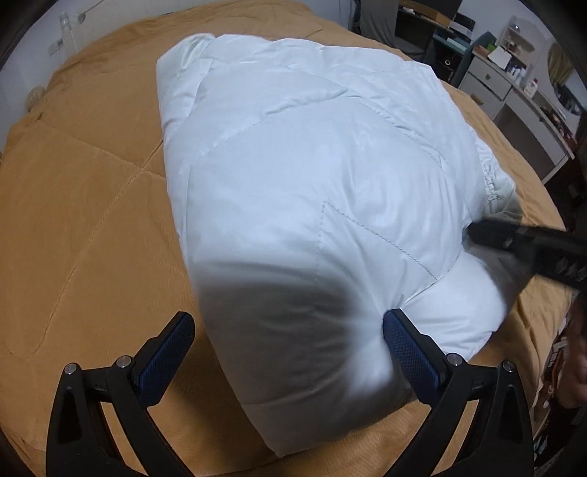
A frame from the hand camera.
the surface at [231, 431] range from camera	128 mm
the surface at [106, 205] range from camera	209 mm
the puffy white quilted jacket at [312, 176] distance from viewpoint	99 mm
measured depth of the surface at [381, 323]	103 mm
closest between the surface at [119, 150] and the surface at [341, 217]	the surface at [341, 217]
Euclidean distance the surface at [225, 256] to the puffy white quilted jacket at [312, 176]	52 mm
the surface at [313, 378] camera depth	87 mm
